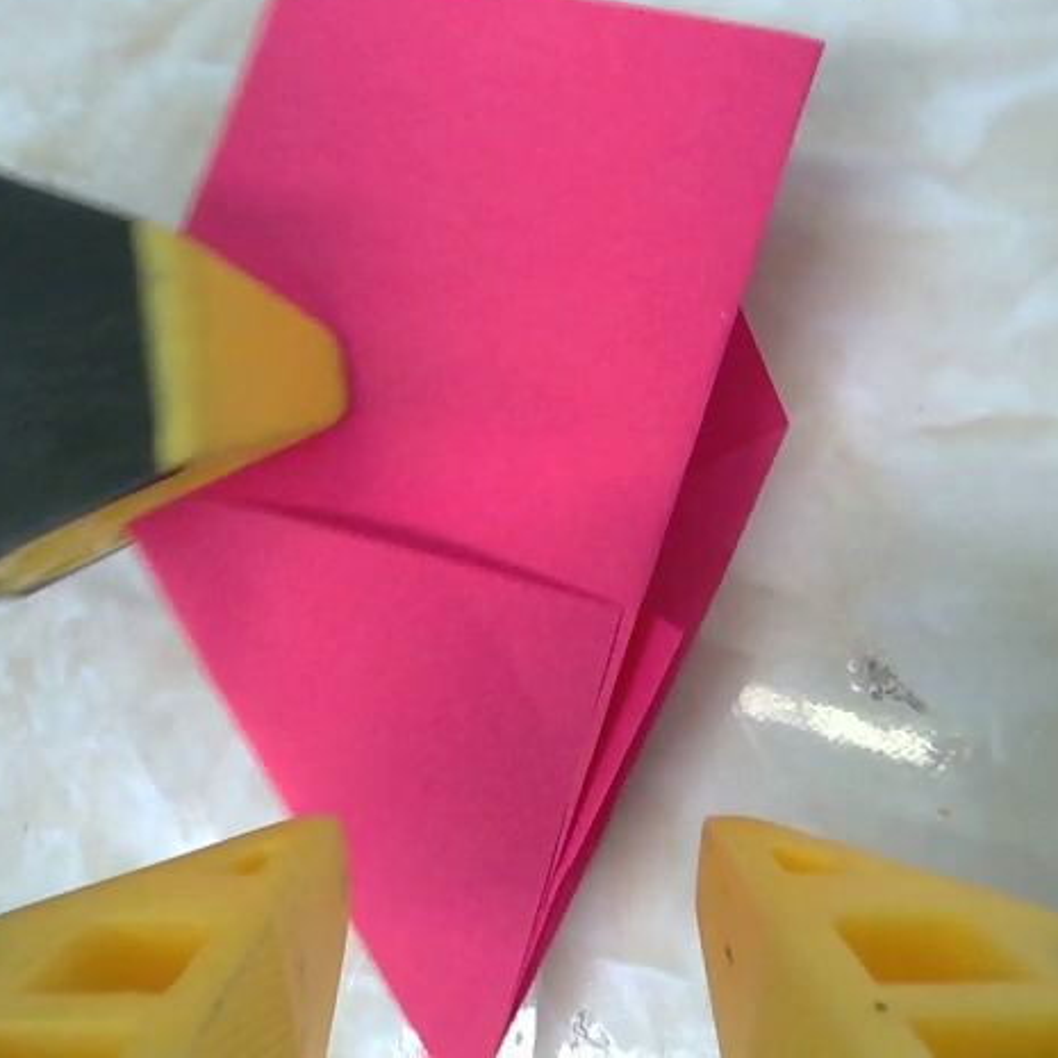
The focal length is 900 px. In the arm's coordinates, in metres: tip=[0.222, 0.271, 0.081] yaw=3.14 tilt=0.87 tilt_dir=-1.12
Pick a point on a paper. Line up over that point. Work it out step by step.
Paper: pixel (497, 419)
Spot straight below the gripper: (717, 837)
Gap right in the picture: about -0.016 m
Gap up in the picture: about 0.063 m
Picture right, in the arm's axes = (cos(yaw), sin(yaw)) = (cos(3.14), sin(3.14)) = (-1.000, 0.002)
Picture up, in the arm's axes = (-sin(yaw), cos(yaw)) = (-0.002, -1.000)
Move = gap right * picture right + gap up * picture up = -0.016 * (-1.000, 0.002) + 0.063 * (-0.002, -1.000) = (0.016, -0.063) m
Goal = tip + move = (0.222, 0.271) + (0.016, -0.063) = (0.238, 0.208) m
Distance to move = sqrt(0.016^2 + (-0.063)^2) = 0.065 m
Lined up to begin with (within 0.02 m)? 0.065 >= 0.02, so no
